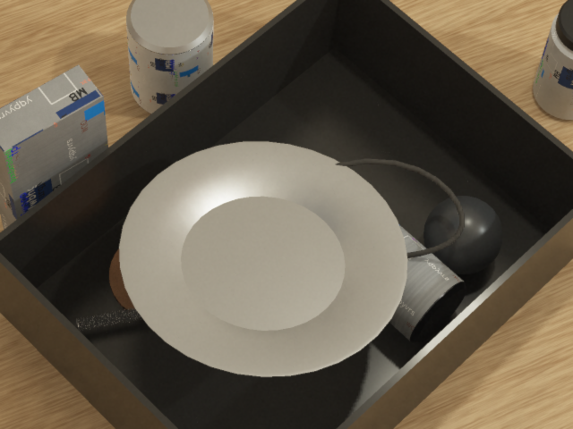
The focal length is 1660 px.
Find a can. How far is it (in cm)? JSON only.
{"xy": [167, 47], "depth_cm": 139.3}
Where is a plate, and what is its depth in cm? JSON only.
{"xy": [263, 258], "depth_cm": 132.3}
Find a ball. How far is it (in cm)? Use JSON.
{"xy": [473, 238], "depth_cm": 137.1}
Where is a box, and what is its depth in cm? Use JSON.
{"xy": [48, 139], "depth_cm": 128.6}
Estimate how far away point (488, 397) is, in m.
1.373
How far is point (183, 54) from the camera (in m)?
1.399
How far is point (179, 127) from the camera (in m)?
1.394
